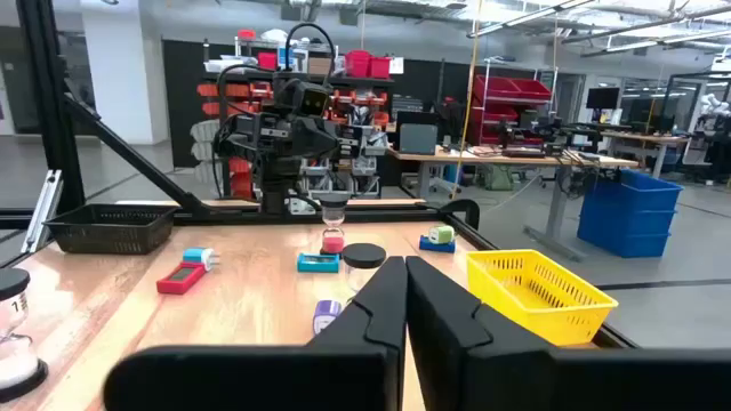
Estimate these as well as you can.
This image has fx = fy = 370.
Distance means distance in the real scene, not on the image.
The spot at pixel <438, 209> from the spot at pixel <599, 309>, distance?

About 0.462 m.

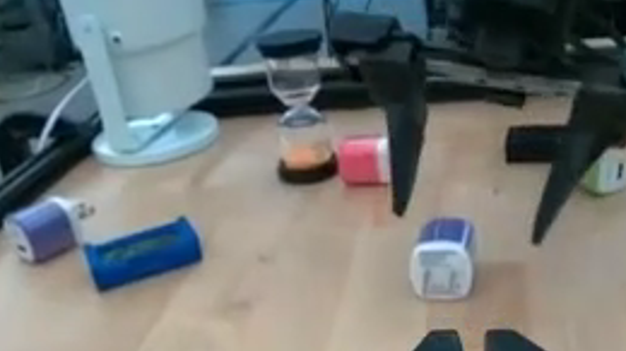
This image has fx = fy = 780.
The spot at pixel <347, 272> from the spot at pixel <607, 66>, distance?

About 0.171 m.

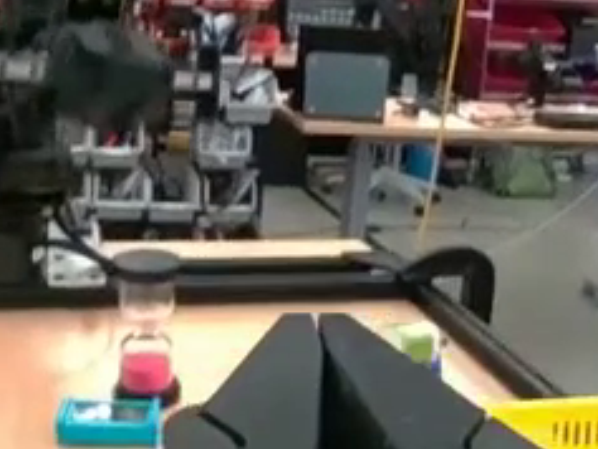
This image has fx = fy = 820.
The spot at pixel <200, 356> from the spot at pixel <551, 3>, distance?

About 3.605 m.

